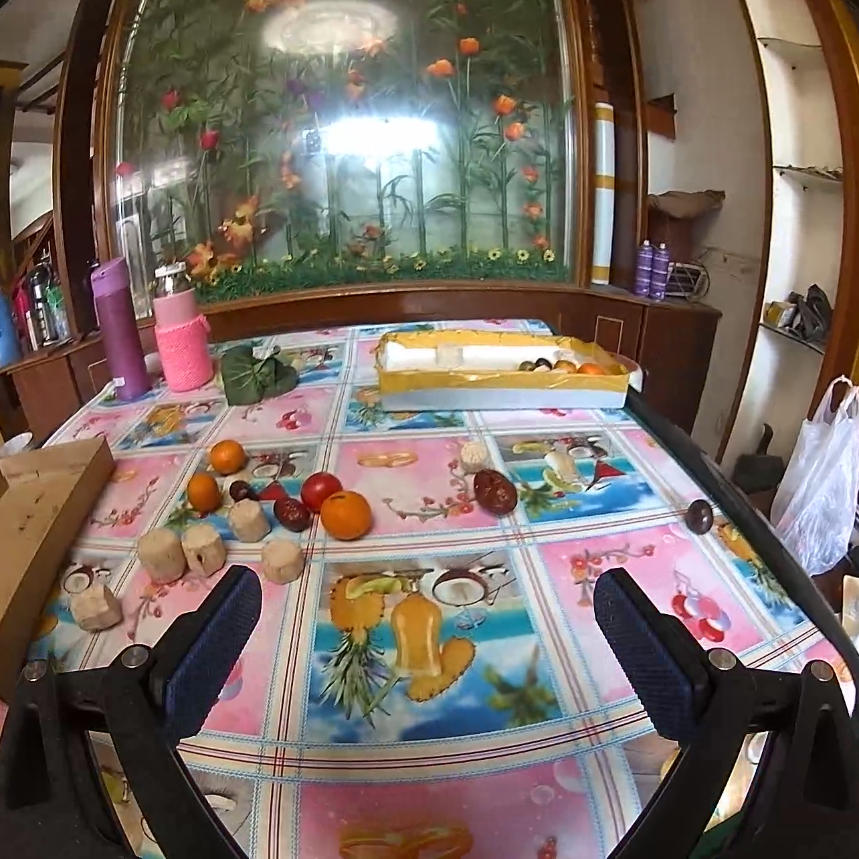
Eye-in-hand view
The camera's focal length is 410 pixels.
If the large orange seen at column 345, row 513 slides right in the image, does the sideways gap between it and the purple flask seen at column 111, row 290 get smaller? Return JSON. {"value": "no"}
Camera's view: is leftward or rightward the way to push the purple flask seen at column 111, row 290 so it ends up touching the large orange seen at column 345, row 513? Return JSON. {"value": "rightward"}
